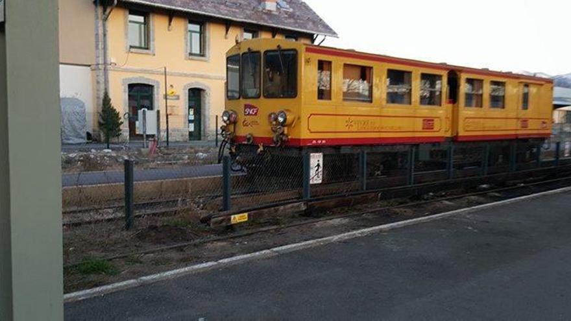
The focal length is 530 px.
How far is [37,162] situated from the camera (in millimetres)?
1961

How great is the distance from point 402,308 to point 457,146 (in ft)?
30.9

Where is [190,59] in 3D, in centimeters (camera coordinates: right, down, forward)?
(-491, -519, 2722)

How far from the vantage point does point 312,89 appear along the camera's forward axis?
10.3 metres

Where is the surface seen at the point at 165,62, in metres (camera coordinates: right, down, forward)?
(-5.98, -4.87, 26.22)

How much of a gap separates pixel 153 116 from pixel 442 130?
1343 centimetres

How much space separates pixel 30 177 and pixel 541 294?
5.11m

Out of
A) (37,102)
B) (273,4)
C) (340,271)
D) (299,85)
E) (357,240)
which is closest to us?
(37,102)

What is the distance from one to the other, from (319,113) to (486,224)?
3.74 m

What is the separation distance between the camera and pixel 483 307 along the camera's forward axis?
5.01 m

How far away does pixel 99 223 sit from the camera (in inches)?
328

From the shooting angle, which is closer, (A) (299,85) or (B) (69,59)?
(A) (299,85)

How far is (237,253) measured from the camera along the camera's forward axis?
707cm

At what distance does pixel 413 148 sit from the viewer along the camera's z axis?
40.1 feet

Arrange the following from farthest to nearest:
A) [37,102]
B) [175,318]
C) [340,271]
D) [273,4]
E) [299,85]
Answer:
[273,4]
[299,85]
[340,271]
[175,318]
[37,102]

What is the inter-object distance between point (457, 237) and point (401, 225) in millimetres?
1021

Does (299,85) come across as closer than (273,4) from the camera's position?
Yes

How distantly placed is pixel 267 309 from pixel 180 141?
74.3ft

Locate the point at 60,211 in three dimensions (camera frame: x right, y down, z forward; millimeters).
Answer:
(-872, 196, 2039)

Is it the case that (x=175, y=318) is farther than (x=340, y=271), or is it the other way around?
(x=340, y=271)

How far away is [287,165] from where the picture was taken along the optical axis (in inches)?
416

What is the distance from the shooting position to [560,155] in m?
17.3

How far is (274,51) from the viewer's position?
1075cm
